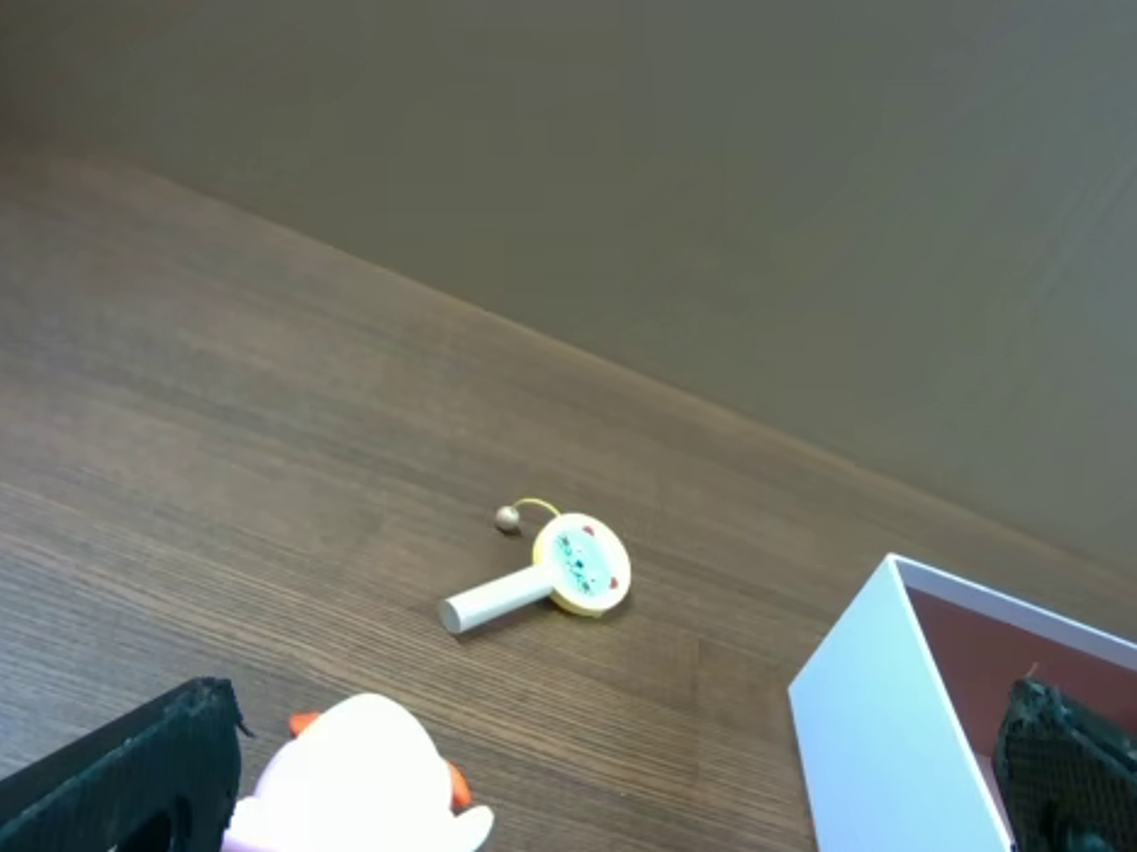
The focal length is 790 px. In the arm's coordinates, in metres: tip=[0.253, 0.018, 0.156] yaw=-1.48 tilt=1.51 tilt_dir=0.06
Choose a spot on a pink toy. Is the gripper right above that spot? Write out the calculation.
Pink toy: pixel (346, 811)
Where the gripper would land: below the picture
Offset right in the picture ≈ -0.023 m
Offset up in the picture ≈ 0.065 m
Picture right, in the arm's axes = (cos(yaw), sin(yaw)) = (cos(-1.48), sin(-1.48)) = (0.091, -0.996)
Picture up, in the arm's axes = (-sin(yaw), cos(yaw)) = (0.996, 0.091)
Move = offset right · picture right + offset up · picture up = -0.023 · (0.091, -0.996) + 0.065 · (0.996, 0.091) = (0.063, 0.029) m
Target = tip + move = (0.253, 0.018) + (0.063, 0.029) = (0.316, 0.047) m
Length of the move = √(0.063² + 0.029²) = 0.069 m
Lined up (within 0.02 m)? 0.069 ≥ 0.02, so no
